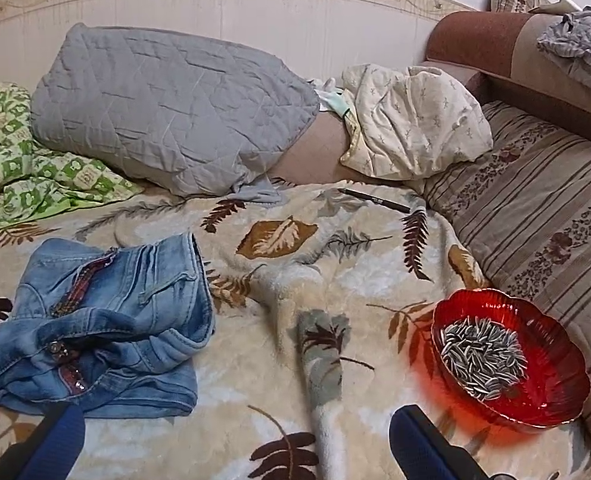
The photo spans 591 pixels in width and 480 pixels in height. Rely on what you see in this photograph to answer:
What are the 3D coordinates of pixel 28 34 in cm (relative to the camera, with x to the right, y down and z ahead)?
(-72.7, -65.5, 74.2)

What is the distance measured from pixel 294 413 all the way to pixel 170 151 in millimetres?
492

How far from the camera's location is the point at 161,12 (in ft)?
2.72

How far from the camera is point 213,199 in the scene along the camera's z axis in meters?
0.64

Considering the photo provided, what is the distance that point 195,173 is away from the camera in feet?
2.01

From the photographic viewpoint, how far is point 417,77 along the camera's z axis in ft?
2.44

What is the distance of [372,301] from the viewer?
443mm

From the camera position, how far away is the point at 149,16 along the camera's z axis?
826mm

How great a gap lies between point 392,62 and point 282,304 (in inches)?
38.11

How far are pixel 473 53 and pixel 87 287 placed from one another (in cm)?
100.3

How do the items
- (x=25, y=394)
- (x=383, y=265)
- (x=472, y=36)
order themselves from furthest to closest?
(x=472, y=36), (x=383, y=265), (x=25, y=394)

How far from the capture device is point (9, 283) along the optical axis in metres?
0.37

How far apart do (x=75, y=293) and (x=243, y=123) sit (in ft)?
1.51

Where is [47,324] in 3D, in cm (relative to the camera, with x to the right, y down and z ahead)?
(-18.5, 6.0, 22.5)

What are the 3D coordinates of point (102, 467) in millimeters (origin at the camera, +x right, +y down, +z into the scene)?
(-138, 166, 204)

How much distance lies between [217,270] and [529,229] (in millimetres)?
475

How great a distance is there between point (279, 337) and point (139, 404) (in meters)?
0.14

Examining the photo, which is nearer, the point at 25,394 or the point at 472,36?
the point at 25,394

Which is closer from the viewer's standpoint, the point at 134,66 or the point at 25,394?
the point at 25,394

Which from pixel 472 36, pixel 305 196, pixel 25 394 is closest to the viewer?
pixel 25 394

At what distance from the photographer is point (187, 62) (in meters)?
0.66

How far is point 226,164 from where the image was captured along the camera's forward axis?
2.050 feet

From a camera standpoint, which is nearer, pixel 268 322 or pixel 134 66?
pixel 268 322
